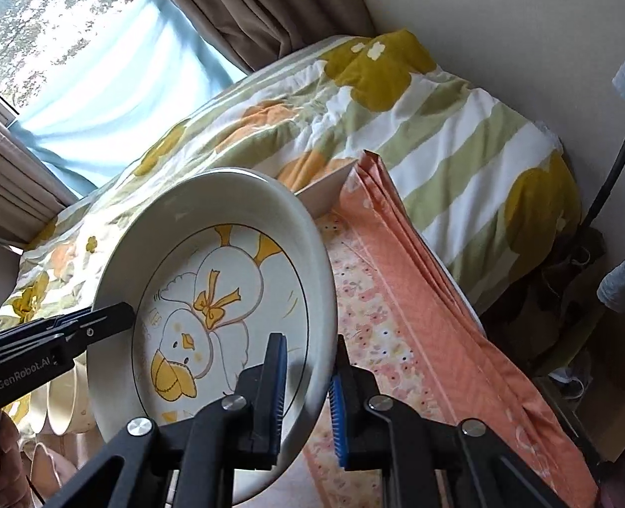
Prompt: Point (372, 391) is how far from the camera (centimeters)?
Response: About 8.3 centimeters.

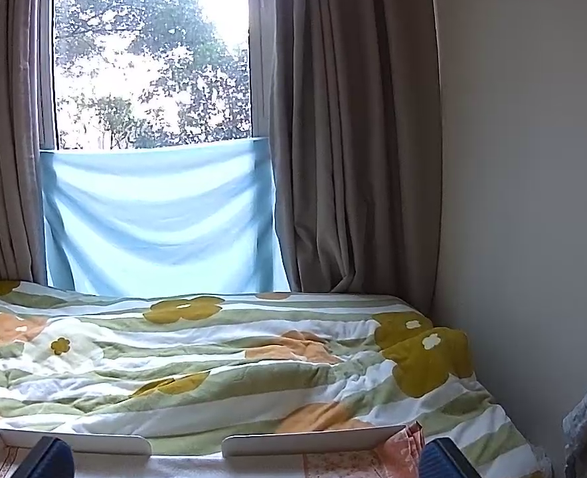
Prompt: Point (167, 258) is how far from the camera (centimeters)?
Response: About 165.5 centimeters.

